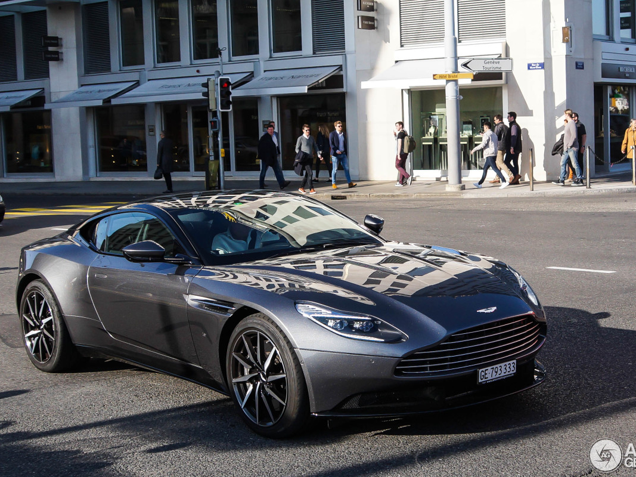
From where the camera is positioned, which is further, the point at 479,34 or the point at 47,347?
the point at 479,34

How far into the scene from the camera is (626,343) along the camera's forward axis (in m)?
6.49

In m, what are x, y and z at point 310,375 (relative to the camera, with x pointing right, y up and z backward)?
(-0.04, -0.73, -4.43)

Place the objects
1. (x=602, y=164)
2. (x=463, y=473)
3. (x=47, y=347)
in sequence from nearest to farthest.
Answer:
(x=463, y=473) → (x=47, y=347) → (x=602, y=164)

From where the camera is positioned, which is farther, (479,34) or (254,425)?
(479,34)

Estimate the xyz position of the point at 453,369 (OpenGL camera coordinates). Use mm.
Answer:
(721, -697, -4451)

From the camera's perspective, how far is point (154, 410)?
536cm

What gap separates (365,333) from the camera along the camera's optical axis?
4403 millimetres

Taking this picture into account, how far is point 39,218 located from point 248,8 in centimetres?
1361

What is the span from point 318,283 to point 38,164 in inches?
1348

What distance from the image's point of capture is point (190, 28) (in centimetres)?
3181

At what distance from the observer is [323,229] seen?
20.0ft

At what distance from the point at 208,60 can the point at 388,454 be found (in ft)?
93.2

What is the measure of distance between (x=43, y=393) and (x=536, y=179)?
2103 cm

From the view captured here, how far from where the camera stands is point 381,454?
4.39 meters

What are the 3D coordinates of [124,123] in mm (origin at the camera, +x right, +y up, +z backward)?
(-7867, 4660, -33545)

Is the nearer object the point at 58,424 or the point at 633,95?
the point at 58,424

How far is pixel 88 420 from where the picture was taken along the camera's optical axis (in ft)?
17.1

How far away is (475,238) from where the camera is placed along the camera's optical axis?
13395mm

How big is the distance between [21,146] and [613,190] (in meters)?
26.4

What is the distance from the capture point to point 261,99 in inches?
1157

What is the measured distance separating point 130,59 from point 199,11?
12.8ft

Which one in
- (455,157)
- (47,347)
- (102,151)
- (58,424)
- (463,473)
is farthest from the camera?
(102,151)
